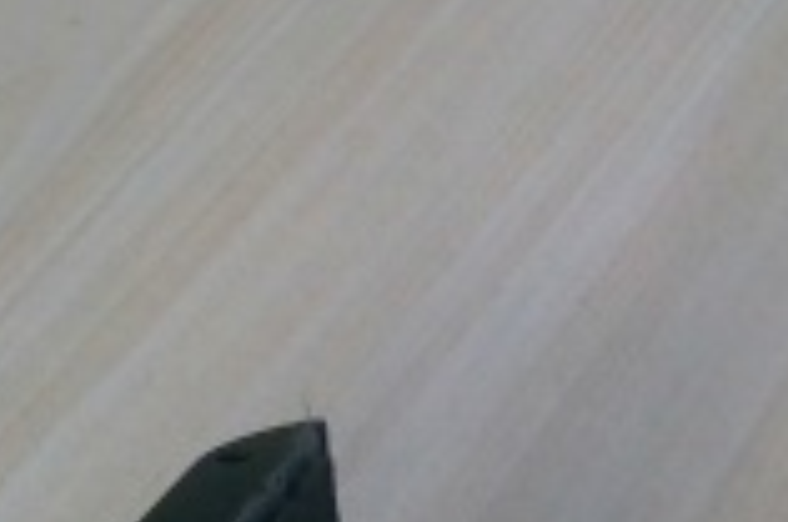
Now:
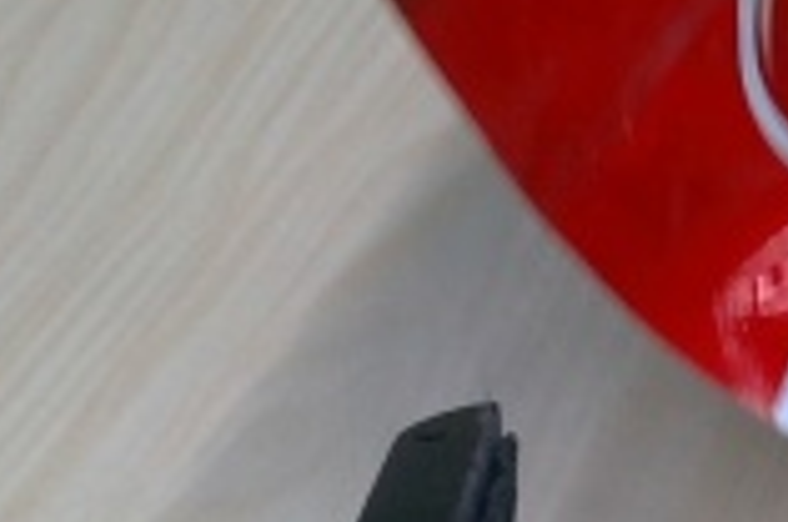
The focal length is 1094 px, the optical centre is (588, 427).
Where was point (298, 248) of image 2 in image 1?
out of view
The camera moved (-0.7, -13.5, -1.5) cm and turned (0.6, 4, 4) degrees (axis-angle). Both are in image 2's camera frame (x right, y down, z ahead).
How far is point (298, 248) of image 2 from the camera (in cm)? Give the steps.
In image 1: out of view, so can't triangulate
Depth ≈ 25.1 cm
